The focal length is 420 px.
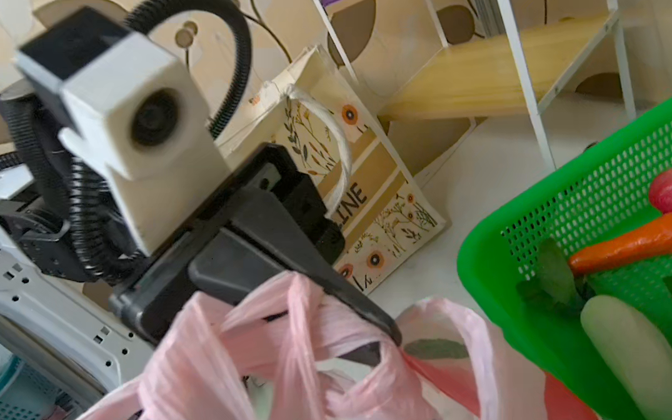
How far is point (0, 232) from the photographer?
30.2 cm

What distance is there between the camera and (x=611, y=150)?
441 millimetres

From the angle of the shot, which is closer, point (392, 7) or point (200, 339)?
point (200, 339)

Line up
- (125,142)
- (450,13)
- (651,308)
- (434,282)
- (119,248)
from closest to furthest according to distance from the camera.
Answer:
(125,142) < (119,248) < (651,308) < (434,282) < (450,13)

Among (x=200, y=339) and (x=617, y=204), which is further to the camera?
(x=617, y=204)

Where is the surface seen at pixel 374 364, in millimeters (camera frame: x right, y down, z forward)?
(14, 52, 149)

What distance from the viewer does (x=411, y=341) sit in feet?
0.520

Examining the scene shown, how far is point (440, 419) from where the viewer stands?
0.150 metres

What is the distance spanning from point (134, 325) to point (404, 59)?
744 millimetres

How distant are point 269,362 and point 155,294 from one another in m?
0.053

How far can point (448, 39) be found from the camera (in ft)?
2.733

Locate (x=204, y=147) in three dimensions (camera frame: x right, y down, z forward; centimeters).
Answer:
(-5.4, -2.4, 17.8)

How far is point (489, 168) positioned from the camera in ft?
2.312

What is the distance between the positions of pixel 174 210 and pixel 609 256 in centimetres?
43.3

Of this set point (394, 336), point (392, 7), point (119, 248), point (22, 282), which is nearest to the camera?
point (394, 336)

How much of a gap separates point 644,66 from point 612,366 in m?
0.478

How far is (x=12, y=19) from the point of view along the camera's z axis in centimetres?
61.3

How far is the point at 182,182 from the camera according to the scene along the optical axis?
0.582ft

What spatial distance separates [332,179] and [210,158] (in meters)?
0.388

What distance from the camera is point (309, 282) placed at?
0.151 metres

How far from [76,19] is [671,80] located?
727 mm

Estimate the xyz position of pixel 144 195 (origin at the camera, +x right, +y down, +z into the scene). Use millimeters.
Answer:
(-72, -5, 162)

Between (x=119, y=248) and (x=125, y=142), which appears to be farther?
(x=119, y=248)
